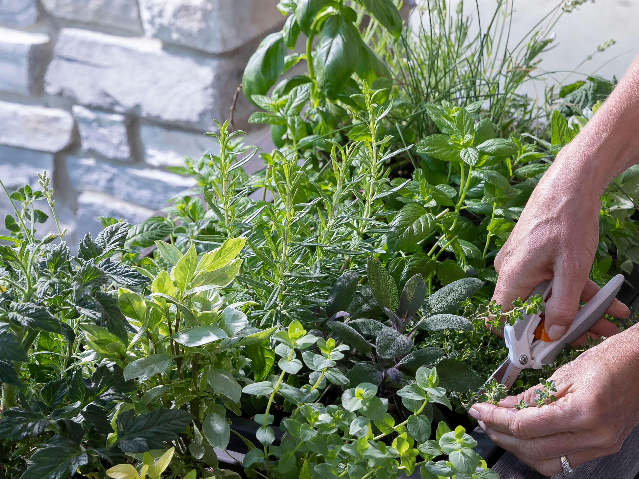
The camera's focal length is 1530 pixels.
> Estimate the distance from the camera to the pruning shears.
About 1.27 meters.
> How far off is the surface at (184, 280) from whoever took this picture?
About 1.06 meters.
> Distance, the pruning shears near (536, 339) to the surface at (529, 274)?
About 0.05 meters.
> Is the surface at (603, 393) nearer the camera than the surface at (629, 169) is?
Yep.
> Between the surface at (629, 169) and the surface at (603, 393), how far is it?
About 0.29 meters.
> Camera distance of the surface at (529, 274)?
About 1.28 meters.
